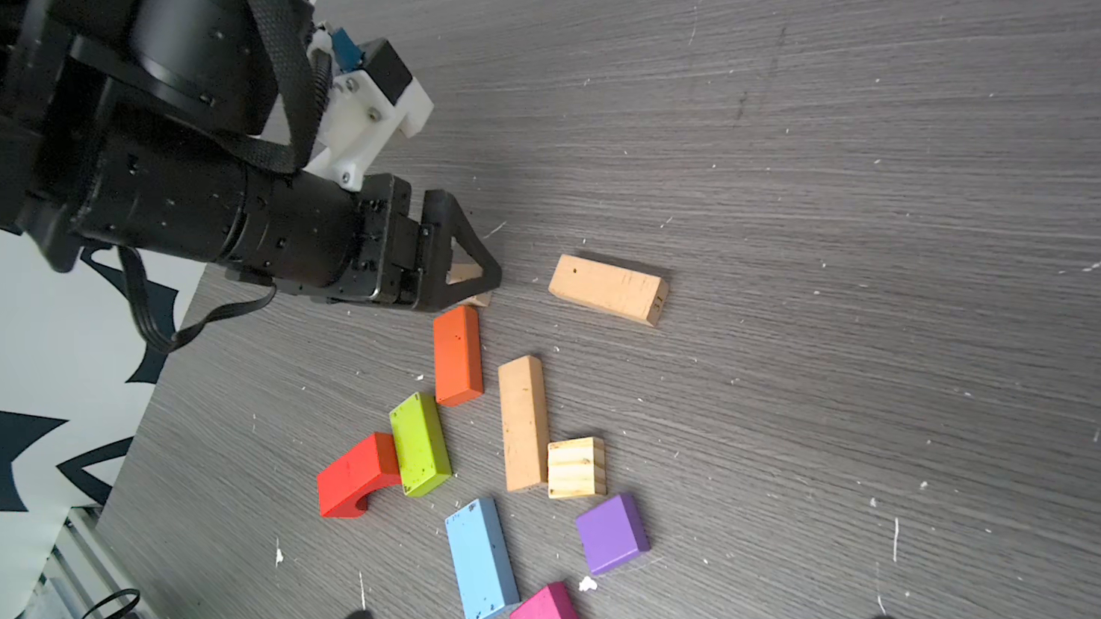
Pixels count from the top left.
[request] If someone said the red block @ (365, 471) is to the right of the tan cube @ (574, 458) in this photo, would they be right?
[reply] no
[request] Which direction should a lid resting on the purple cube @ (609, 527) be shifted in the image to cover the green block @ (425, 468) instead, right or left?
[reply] left
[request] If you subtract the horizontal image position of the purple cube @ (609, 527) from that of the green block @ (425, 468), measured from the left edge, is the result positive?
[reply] no
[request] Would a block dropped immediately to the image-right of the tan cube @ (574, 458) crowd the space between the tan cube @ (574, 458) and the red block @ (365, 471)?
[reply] no
